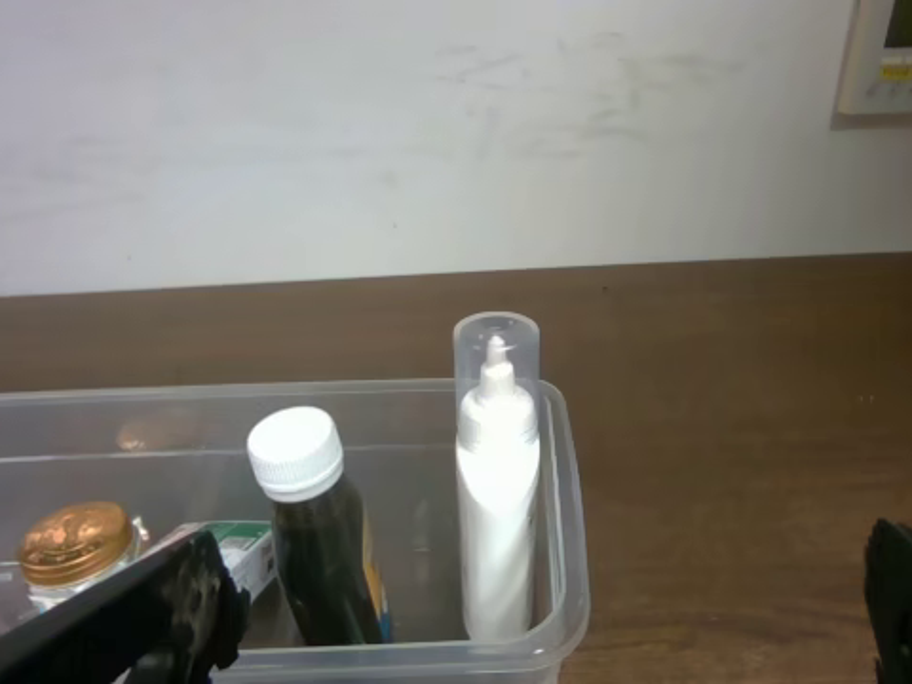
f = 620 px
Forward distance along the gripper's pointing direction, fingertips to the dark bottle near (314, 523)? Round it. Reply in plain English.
Approx. 9 centimetres.
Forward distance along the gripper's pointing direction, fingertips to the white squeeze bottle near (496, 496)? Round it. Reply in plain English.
Approx. 10 centimetres.
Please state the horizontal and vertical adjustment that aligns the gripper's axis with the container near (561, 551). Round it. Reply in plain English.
Go 1 centimetre right and 7 centimetres down.
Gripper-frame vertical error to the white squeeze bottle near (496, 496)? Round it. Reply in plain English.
Go 6 centimetres down.
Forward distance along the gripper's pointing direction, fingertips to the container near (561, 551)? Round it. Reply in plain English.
Approx. 7 centimetres.
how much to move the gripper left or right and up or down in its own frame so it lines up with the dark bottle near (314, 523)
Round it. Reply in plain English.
You'd move 7 centimetres left and 7 centimetres down.
